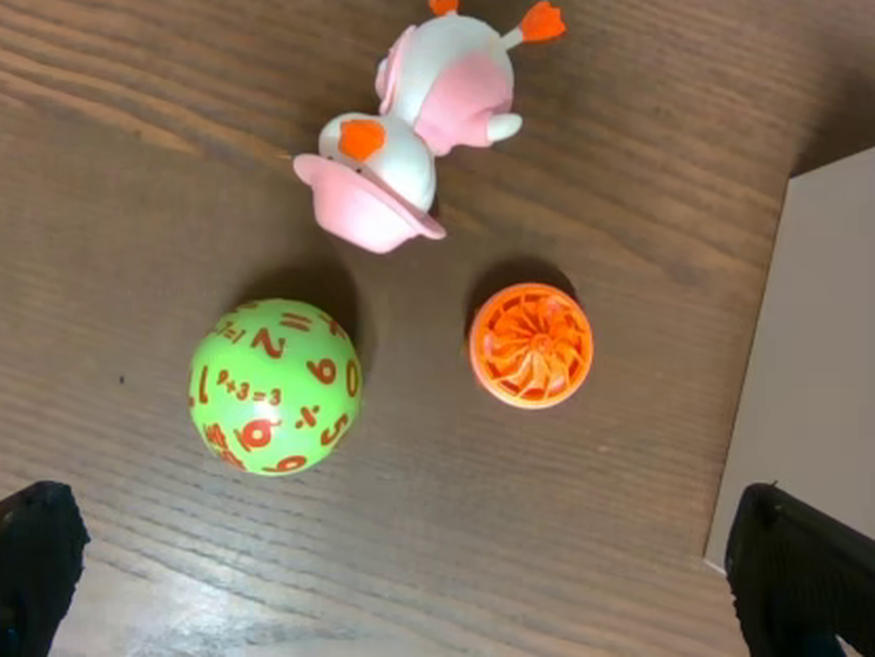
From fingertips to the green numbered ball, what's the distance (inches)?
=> 5.5 inches
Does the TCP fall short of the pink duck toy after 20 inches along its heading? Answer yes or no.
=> No
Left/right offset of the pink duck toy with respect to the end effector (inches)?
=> Right by 0.8 inches
